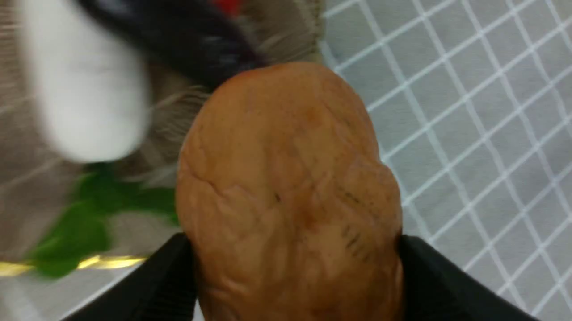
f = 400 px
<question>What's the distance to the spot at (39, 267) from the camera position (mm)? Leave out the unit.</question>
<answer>196</answer>
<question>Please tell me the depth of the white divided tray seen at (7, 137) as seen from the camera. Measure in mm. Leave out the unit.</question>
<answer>White divided tray not found</answer>
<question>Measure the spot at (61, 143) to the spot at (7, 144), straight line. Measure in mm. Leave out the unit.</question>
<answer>42</answer>
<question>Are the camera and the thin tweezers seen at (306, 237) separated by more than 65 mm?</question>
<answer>No thin tweezers visible</answer>
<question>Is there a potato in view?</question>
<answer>Yep</answer>
